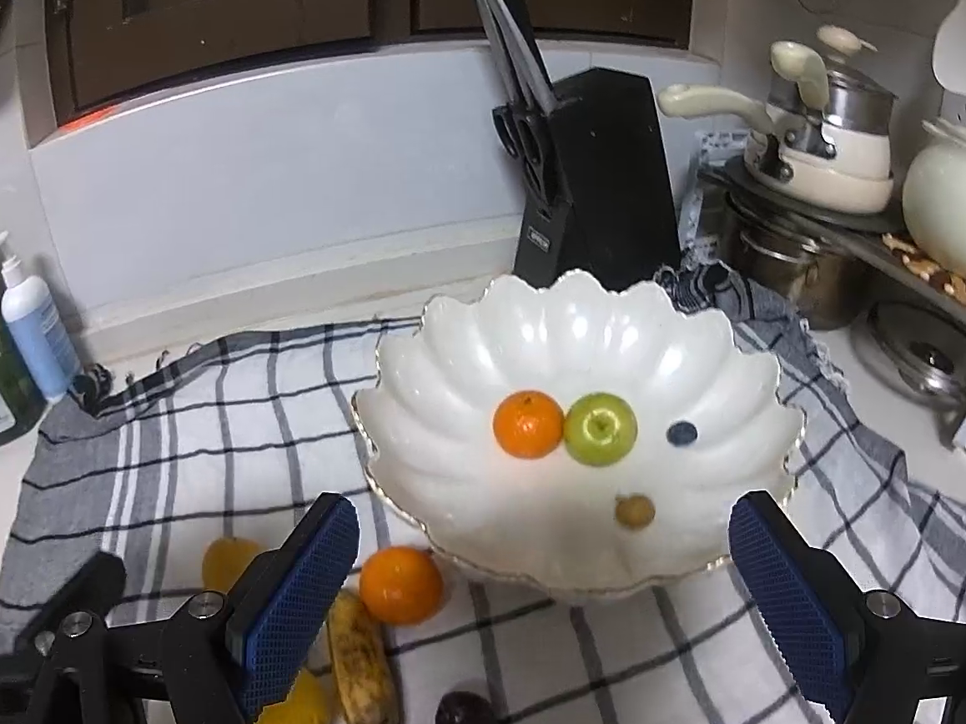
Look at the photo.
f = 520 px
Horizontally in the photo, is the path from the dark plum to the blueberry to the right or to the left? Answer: Right
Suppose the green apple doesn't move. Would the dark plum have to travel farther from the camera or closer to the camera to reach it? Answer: Farther
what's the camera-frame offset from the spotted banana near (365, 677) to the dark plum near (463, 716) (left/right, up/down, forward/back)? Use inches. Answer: Right by 1.9 in; down by 0.5 in; back by 0.3 in
